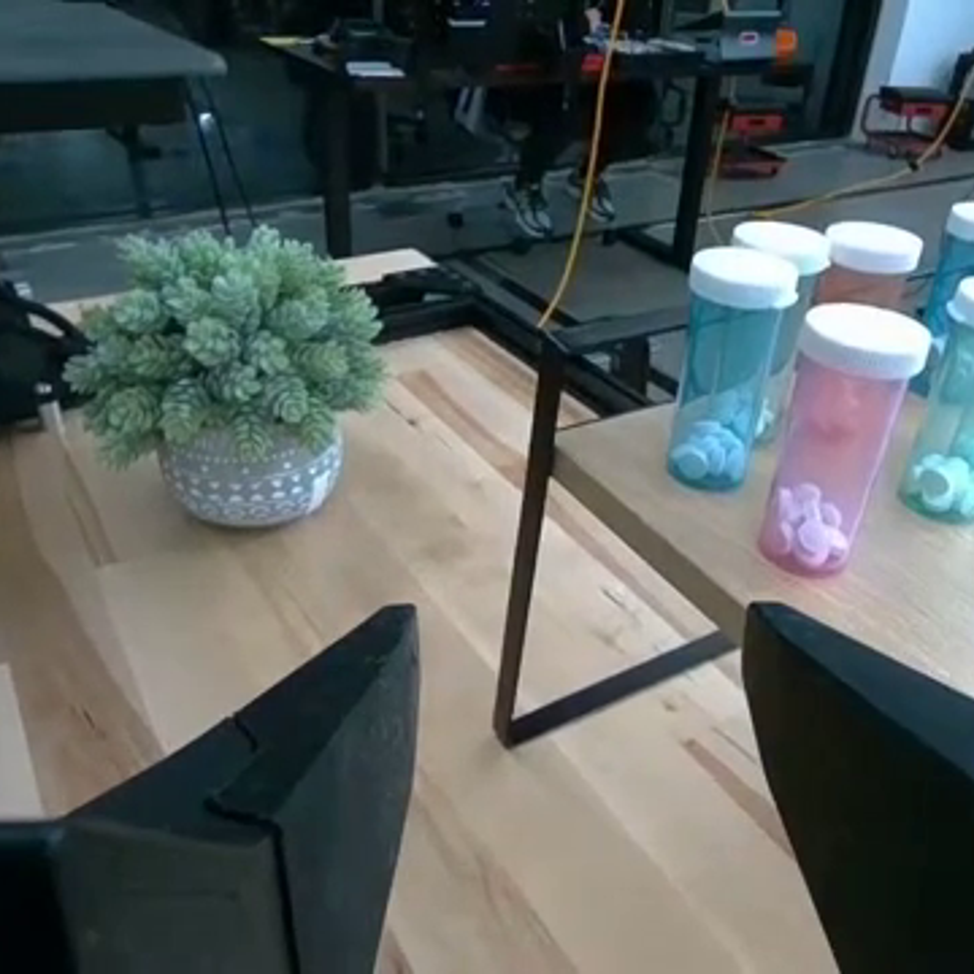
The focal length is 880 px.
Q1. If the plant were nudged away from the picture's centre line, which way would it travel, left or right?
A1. left

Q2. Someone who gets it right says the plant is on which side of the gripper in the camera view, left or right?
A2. left

